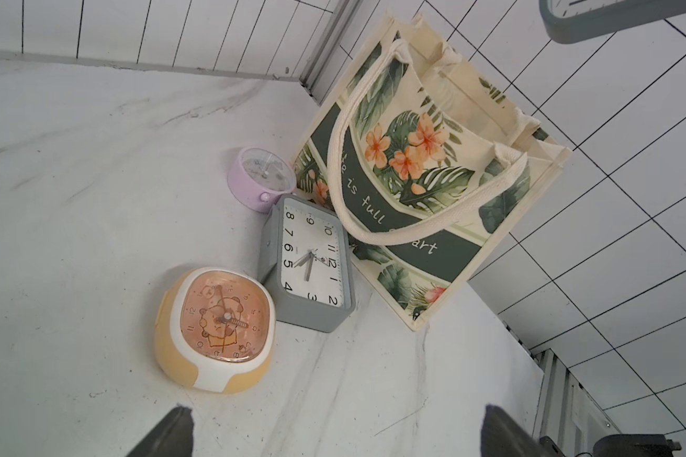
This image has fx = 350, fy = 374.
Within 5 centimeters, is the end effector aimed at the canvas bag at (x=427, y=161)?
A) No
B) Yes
A)
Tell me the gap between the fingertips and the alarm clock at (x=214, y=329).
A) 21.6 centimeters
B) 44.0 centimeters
A)
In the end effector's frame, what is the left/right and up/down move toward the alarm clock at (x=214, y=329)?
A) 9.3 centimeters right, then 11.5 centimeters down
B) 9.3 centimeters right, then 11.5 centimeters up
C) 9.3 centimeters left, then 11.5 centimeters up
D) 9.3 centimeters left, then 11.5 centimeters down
D)
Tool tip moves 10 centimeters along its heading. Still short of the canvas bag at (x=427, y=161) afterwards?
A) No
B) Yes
B)
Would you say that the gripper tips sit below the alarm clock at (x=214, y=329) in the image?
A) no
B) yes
B)
